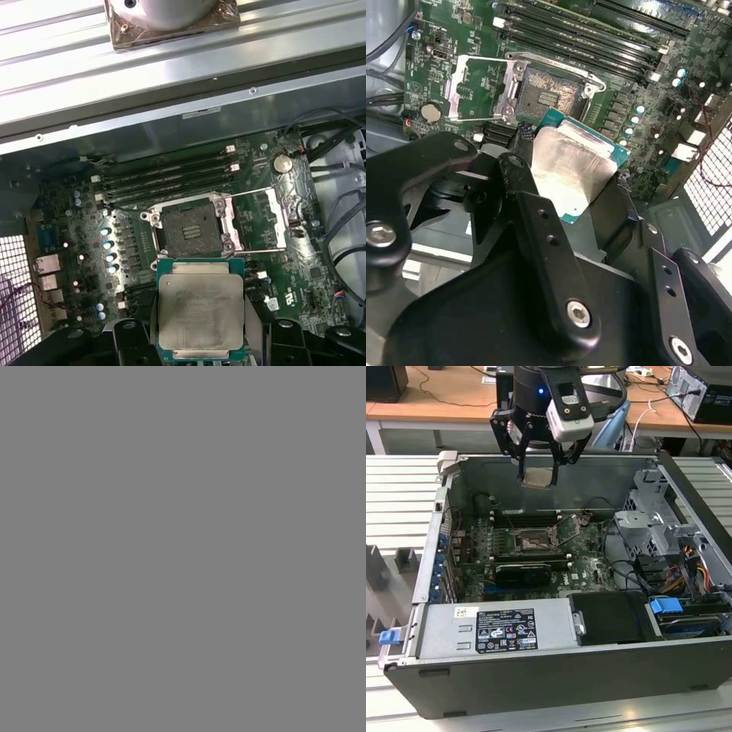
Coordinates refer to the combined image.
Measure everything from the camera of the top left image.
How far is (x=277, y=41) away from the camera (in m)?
0.369

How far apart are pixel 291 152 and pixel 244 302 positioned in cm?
22.6

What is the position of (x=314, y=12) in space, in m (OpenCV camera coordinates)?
(0.161, -0.209, 0.369)

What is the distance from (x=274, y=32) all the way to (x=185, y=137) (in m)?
0.193

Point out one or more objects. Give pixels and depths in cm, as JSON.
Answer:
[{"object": "small flat square cpu", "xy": [199, 314], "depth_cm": 15.1}]

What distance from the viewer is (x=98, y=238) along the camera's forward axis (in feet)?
1.086

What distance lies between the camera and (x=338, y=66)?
190mm

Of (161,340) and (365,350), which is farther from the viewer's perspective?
(161,340)

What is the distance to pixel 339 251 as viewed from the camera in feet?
1.108

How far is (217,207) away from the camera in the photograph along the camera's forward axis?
32.5cm

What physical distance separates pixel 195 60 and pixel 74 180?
204 millimetres

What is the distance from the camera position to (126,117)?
19.0 cm

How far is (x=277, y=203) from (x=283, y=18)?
0.231 meters

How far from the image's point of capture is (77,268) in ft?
1.077

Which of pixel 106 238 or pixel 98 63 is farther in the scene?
pixel 98 63

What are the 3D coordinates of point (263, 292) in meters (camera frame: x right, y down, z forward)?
(0.086, 0.117, 0.320)

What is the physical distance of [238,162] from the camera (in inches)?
13.19

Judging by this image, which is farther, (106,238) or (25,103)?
(25,103)
